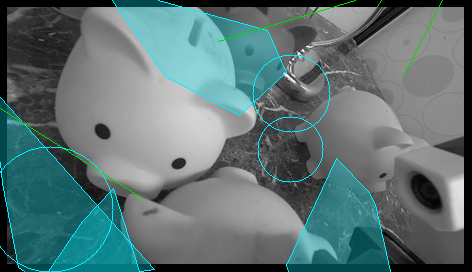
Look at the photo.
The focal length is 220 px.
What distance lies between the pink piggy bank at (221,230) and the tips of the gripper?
1.6 centimeters.
